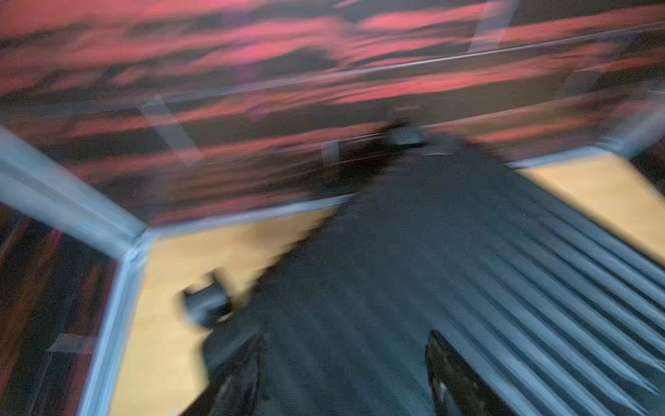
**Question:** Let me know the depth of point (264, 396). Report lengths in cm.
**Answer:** 19.7 cm

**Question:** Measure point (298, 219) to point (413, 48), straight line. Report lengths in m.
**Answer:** 0.348 m

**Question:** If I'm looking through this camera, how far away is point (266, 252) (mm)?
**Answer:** 468 mm

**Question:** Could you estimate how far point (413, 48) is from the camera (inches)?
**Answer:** 12.5 in

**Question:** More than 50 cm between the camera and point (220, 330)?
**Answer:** no

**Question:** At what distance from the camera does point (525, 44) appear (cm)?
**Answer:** 34.6 cm

